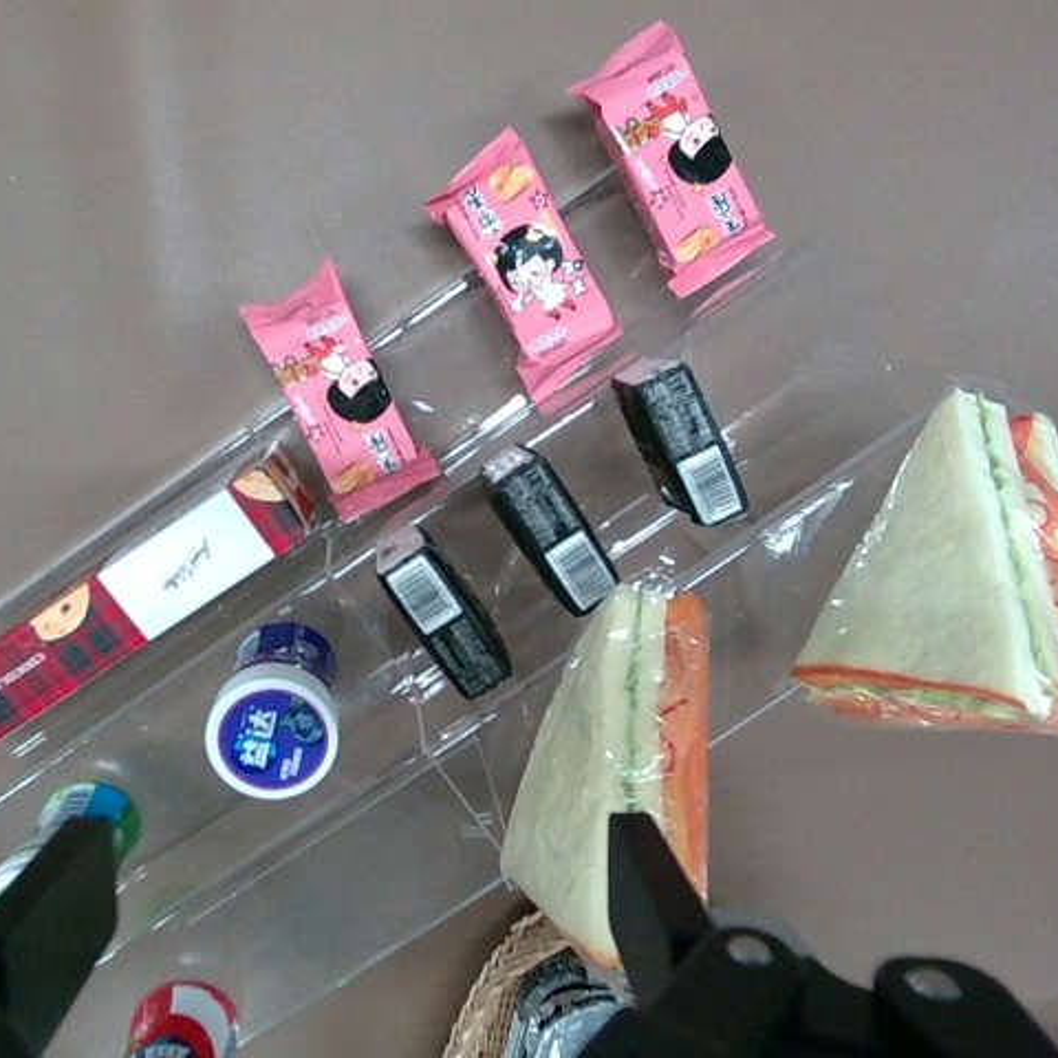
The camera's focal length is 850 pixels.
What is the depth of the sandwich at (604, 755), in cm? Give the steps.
True span ≈ 13.8 cm
Endpoints: (602, 966), (607, 602)
Apparent span = sqrt((607 - 602)^2 + (966 - 602)^2) = 364 px
Distance = focal length * true span / apparent span = 850 * 13.8 / 364 = 32.2 cm
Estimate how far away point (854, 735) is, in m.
0.555
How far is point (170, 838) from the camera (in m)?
0.518
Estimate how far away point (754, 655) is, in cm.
53.7
